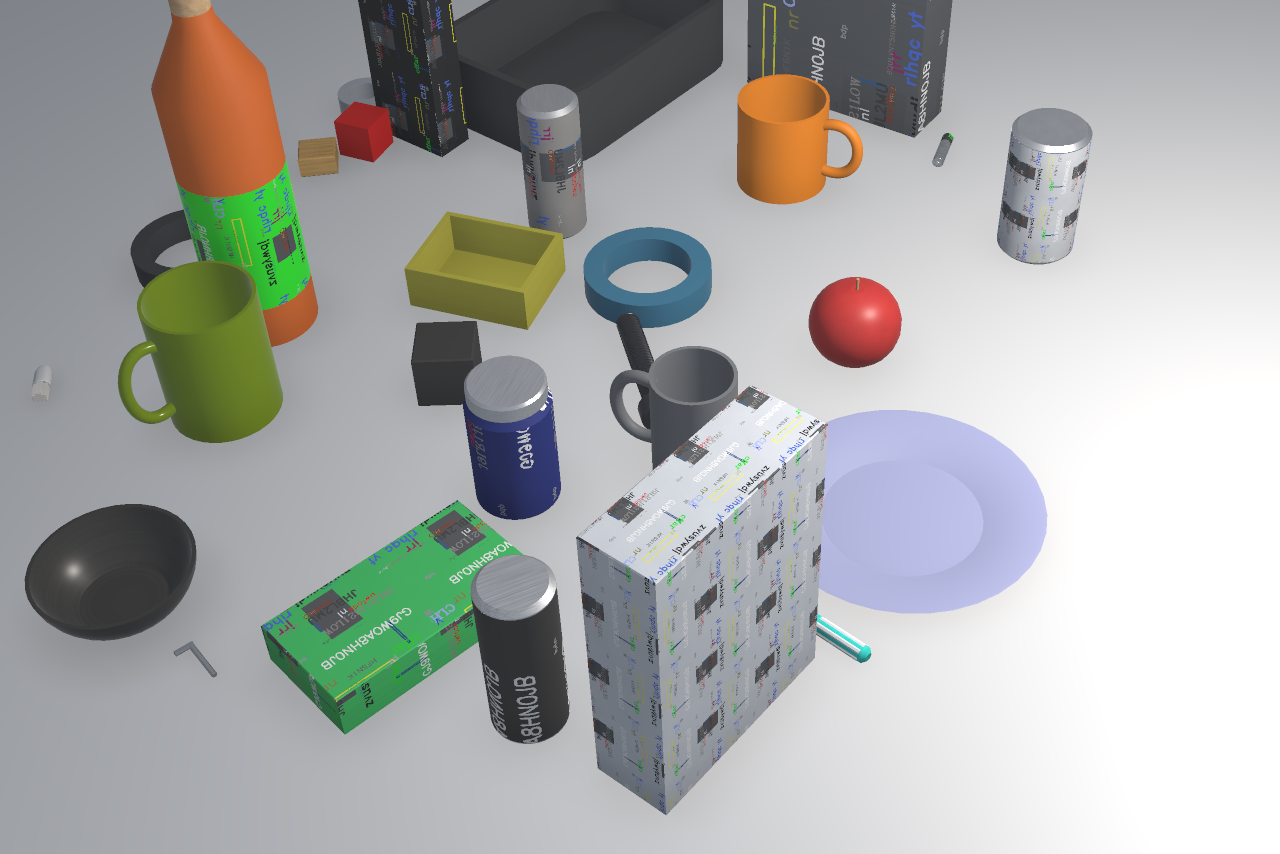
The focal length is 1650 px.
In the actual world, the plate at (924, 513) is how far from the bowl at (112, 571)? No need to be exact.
0.6 m
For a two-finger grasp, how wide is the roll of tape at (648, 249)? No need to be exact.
0.1 m
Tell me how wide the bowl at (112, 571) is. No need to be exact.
0.1 m
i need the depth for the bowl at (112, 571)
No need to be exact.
1.2 m
